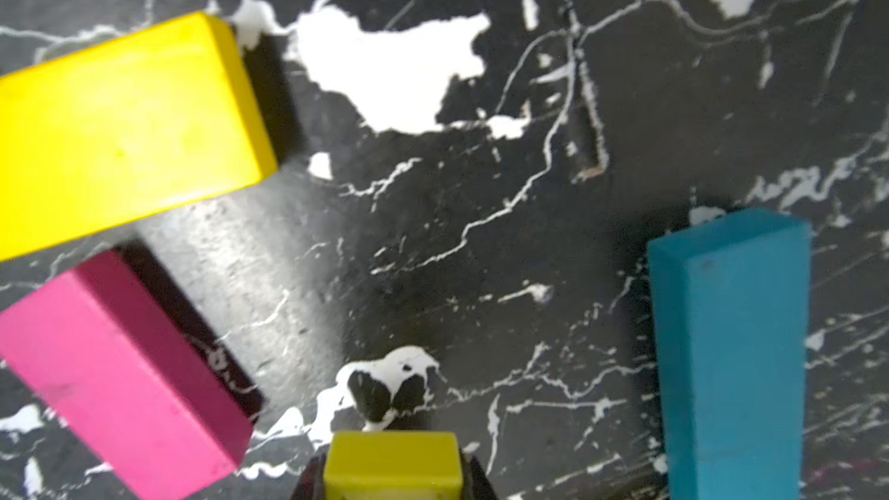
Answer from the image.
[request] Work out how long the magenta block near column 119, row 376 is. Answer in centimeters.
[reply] about 6.0 cm
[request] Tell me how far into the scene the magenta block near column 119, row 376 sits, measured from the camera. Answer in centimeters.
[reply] about 9.3 cm
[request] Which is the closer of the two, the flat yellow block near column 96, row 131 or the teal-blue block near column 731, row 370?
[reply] the flat yellow block
